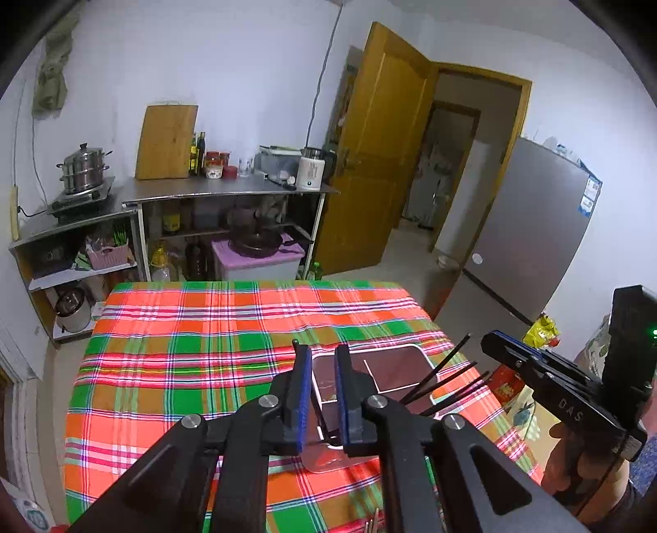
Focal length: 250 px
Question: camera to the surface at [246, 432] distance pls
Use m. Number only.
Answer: 0.06

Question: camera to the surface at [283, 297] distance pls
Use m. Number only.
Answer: 0.55

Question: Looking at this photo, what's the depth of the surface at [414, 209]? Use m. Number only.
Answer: 3.59

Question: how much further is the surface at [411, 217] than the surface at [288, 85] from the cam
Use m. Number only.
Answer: 2.39

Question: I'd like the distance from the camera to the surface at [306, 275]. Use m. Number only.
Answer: 1.71

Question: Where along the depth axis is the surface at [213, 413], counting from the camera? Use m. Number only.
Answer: 0.29

